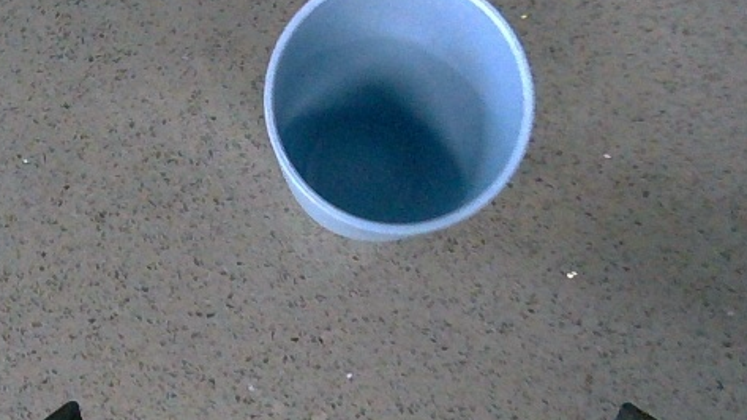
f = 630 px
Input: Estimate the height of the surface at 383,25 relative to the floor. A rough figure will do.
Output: 8 cm.
